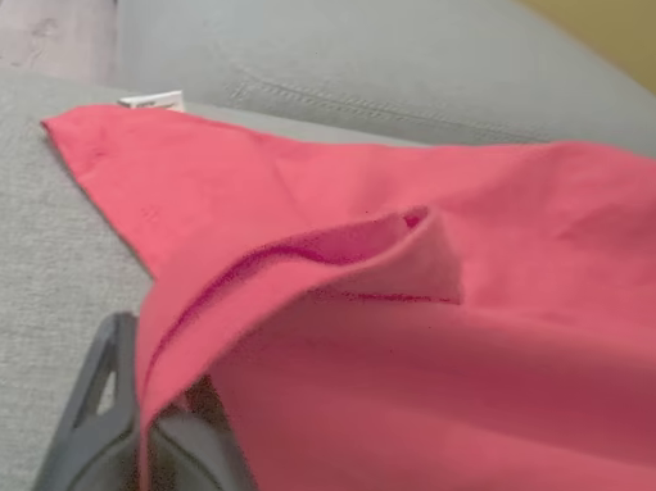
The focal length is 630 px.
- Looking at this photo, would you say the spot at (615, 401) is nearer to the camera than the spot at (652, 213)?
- yes
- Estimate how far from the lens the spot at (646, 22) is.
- around 36.3 inches
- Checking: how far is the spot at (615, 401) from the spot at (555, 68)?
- around 23.7 inches
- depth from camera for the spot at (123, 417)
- around 3.0 inches
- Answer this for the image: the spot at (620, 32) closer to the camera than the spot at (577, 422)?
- no
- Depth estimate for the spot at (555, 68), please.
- around 27.8 inches
